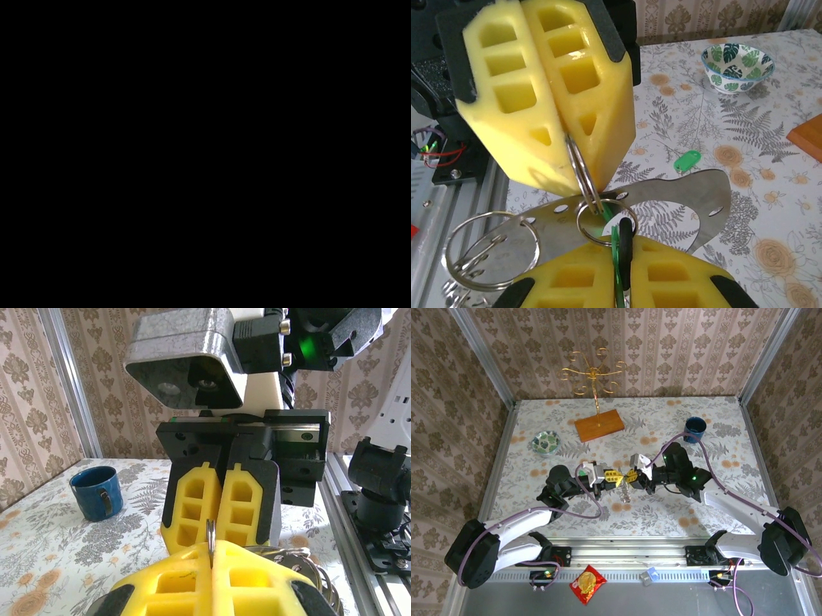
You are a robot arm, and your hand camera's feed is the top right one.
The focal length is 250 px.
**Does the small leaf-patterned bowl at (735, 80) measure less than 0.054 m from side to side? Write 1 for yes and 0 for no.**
0

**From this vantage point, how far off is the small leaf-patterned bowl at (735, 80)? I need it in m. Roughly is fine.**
0.41 m

